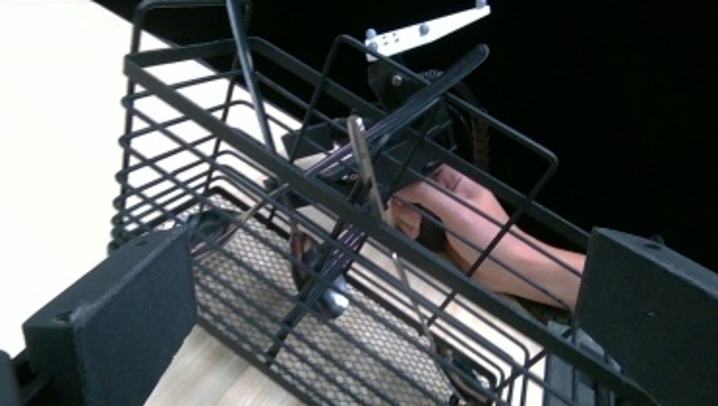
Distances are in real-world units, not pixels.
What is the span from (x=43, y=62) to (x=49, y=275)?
0.780ft

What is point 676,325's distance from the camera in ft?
0.23

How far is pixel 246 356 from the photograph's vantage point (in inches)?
7.23

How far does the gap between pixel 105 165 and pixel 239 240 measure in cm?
11.0

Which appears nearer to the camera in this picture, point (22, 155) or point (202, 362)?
point (202, 362)

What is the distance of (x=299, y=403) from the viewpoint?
0.21 metres

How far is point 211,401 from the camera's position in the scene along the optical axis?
0.19 meters

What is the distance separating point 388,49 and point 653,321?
0.23m

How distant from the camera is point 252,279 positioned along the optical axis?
257mm

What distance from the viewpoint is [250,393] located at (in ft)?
0.67

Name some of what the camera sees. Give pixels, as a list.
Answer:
- metal utensil (364,167)

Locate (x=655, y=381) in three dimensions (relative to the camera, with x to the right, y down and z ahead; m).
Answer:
(0.052, 0.032, 0.074)

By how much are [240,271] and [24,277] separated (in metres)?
0.11

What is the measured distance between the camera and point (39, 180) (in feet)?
0.84

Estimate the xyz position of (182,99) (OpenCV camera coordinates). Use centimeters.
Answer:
(-5.9, -3.4, 13.9)

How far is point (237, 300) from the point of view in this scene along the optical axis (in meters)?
0.24

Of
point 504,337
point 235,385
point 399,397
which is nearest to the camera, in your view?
point 235,385
